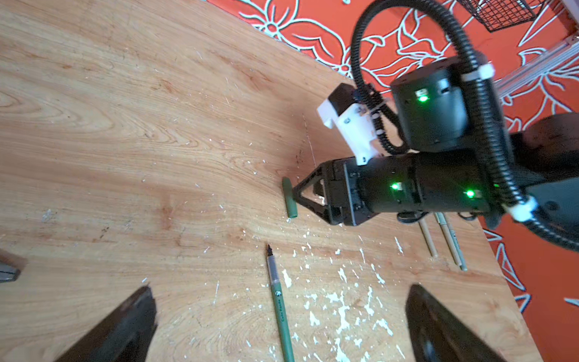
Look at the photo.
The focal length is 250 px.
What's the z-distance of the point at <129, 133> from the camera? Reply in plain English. Measured from the camera, the point at <129, 133> is 0.300 metres away.
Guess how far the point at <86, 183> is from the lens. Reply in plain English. From where the picture was taken, the point at <86, 183> is about 0.257 metres away.
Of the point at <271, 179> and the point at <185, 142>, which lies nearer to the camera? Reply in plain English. In this photo, of the point at <271, 179> and the point at <185, 142>, the one closer to the camera is the point at <185, 142>.
